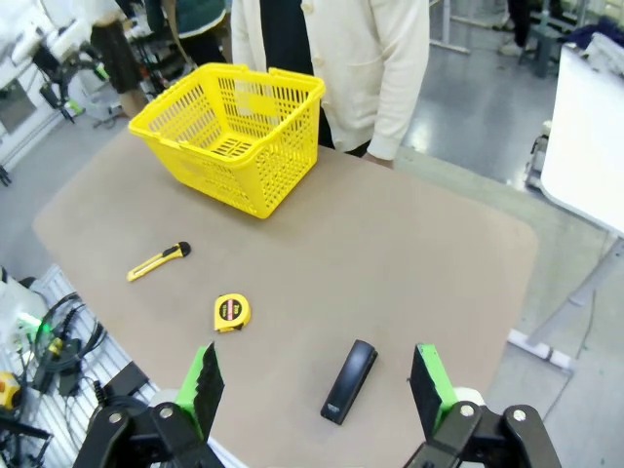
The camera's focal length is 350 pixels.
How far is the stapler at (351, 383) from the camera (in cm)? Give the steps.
True size ≈ 3.5 cm
Endpoints: (337, 376), (361, 388)
Size in the image = √((361 − 337)² + (388 − 376)²) = 27 px
Distance = focal length × true size ÷ size in the image = 350 × 3.5 ÷ 27 = 45.4 cm
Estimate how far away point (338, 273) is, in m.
0.585
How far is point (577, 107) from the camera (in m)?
0.800
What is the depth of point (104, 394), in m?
0.629
